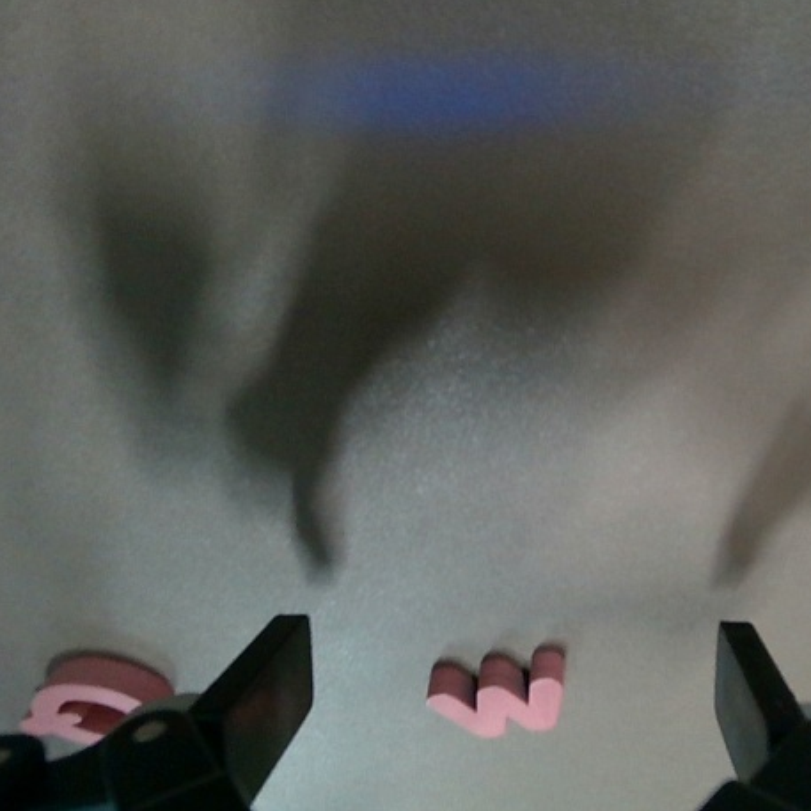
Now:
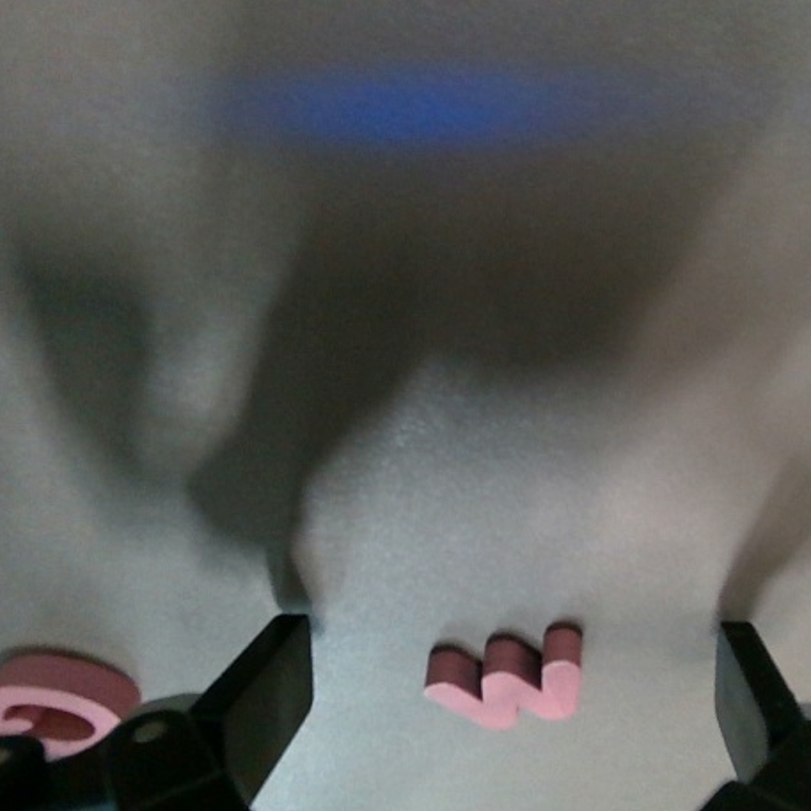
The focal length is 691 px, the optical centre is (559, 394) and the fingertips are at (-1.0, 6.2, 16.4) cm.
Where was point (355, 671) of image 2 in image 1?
[365, 681]
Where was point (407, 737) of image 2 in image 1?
[406, 743]
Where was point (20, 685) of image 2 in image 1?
[73, 684]
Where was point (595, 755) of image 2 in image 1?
[574, 764]
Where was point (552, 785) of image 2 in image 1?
[535, 792]
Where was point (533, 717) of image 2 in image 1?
[520, 728]
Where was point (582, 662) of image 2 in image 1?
[565, 680]
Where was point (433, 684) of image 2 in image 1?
[434, 695]
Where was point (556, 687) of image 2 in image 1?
[541, 701]
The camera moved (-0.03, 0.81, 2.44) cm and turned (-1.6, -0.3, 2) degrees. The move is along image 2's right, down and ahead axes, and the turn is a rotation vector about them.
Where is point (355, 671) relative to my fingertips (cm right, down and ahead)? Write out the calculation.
Same point in image 1: (365, 681)
Lens distortion: small
With the camera's turn undone = (365, 681) rotated by (1.6, 0.3, -2) degrees = (381, 665)
Shift in x = 381 - 355 = 26 px
Pixels from centre = 381 - 559 = -178 px
Depth = (focal length * move right - pixels from centre * move ahead) / shift = (691 * (-0.03) - (-178) * 2.44) / 26 = (-20.73 - (-434.32)) / 26 = 413.59 / 26 = 15.9 cm
Right of the camera = (x - centre x) * depth / focal length = (355 - 559) * 15.9 / 691 = -4.7 cm
Down from the camera = (y - centre y) * depth / focal length = (671 - 394) * 15.9 / 691 = 6.4 cm
From the fingertips = (right, down, depth) - fingertips = (-4.7, 6.4, 15.9) - (-1.0, 6.2, 16.4) = (-3.7, 0.2, -0.5) cm
Between the fingers? maybe
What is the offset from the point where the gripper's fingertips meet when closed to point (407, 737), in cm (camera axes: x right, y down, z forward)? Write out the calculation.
Same point in image 1: (406, 743)
Lens distortion: small
With the camera's turn undone = (406, 743) rotated by (1.6, 0.3, -2) degrees = (424, 724)
Shift in x = 424 - 407 = 17 px
Pixels from centre = 424 - 559 = -135 px
Depth = (focal length * move right - pixels from centre * move ahead) / shift = (691 * (-0.03) - (-135) * 2.44) / 17 = (-20.73 - (-329.4)) / 17 = 308.67 / 17 = 18.2 cm
Right of the camera = (x - centre x) * depth / focal length = (407 - 559) * 18.2 / 691 = -4.0 cm
Down from the camera = (y - centre y) * depth / focal length = (737 - 394) * 18.2 / 691 = 9.0 cm
From the fingertips = (right, down, depth) - fingertips = (-4.0, 9.0, 18.2) - (-1.0, 6.2, 16.4) = (-3.0, 2.8, 1.8) cm
Between the fingers? no
